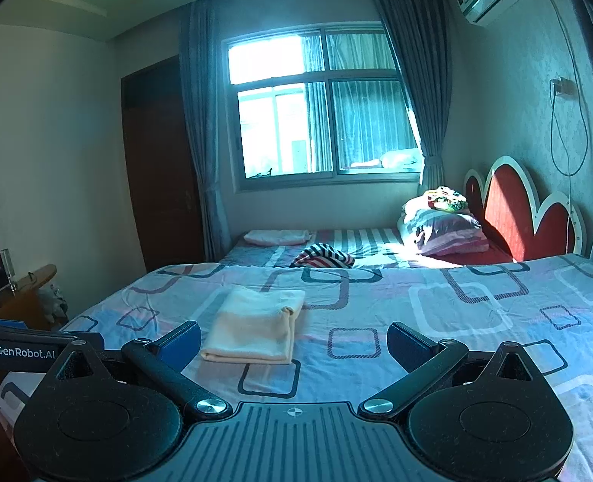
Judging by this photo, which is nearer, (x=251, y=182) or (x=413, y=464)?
(x=413, y=464)

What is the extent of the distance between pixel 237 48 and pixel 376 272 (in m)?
2.477

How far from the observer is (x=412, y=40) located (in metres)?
1.803

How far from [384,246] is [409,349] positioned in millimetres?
1866

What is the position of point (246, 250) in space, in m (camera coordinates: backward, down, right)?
(-2.096, 0.068, -0.370)

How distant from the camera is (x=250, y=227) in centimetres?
251.8

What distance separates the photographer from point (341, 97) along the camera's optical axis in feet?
7.332

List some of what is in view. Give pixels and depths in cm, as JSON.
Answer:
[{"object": "dark door", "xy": [161, 163], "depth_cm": 247.4}, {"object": "folded pink cloth", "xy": [275, 236], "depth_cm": 222.7}, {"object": "red headboard", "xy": [524, 217], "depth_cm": 124.8}, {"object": "cream cloth", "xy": [254, 325], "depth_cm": 59.3}, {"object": "striped garment", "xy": [326, 257], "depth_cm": 138.9}]

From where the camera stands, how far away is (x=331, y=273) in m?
0.909

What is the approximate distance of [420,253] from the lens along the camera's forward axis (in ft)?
5.511

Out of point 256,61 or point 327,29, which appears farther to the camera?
point 256,61

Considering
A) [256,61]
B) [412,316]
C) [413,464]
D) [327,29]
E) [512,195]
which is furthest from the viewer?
[256,61]

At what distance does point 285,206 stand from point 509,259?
1798 millimetres

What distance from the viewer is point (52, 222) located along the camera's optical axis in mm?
1736

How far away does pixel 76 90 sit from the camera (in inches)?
71.53

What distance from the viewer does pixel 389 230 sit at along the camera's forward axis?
226.3 cm

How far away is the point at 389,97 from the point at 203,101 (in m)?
1.604

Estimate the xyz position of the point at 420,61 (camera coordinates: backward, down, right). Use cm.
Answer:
(-185.6, -149.6, 102.3)
